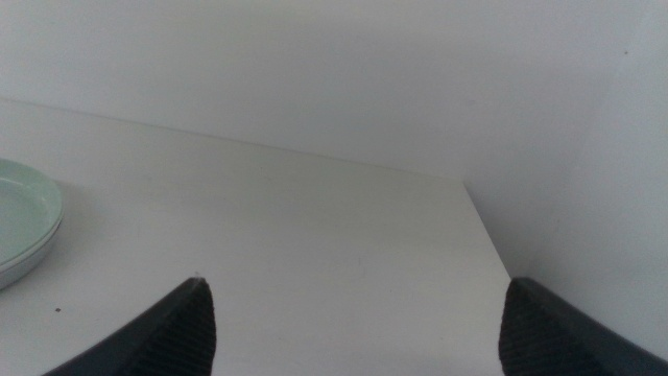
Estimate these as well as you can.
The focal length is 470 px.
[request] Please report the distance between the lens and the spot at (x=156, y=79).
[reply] 59.7cm
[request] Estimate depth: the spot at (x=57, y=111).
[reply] 60.7cm
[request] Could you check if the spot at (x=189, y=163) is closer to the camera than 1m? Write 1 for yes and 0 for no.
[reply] 1
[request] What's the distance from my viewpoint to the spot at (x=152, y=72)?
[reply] 59.3cm
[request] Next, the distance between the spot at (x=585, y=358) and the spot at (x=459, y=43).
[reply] 55.0cm
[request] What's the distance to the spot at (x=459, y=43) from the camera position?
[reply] 57.9cm
